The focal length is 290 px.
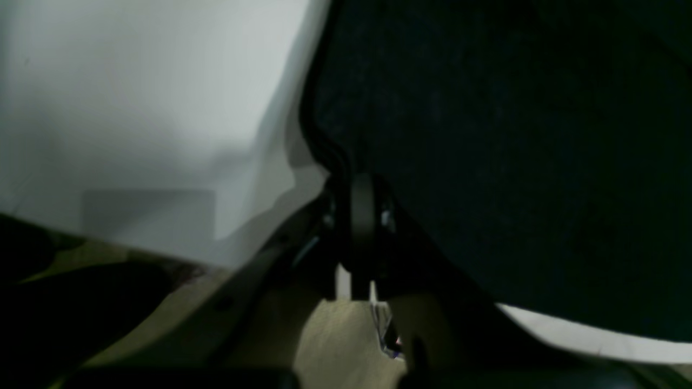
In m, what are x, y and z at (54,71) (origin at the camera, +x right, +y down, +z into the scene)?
(-0.111, -0.047, 0.107)

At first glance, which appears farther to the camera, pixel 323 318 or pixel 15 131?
pixel 323 318

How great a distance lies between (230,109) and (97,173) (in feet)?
0.21

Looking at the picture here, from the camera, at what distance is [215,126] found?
122mm

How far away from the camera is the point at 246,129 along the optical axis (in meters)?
0.12

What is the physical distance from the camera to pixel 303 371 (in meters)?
0.94

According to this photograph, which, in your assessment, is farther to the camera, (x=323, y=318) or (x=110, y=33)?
(x=323, y=318)

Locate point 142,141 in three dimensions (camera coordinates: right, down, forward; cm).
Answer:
(-8.6, -2.3, 12.0)

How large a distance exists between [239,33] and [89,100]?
0.06 metres

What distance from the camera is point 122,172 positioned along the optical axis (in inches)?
4.88

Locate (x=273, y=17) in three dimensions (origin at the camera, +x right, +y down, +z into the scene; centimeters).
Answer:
(-3.0, -7.0, 11.3)

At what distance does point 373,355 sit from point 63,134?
3.310ft

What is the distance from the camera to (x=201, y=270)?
78.0 cm

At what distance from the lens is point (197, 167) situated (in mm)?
126

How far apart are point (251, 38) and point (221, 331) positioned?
10.7 centimetres

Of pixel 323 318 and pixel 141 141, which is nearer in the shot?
pixel 141 141

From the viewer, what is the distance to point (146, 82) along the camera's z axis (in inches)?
4.47

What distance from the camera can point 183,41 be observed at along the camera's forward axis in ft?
0.37

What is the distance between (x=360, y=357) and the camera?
0.95 meters
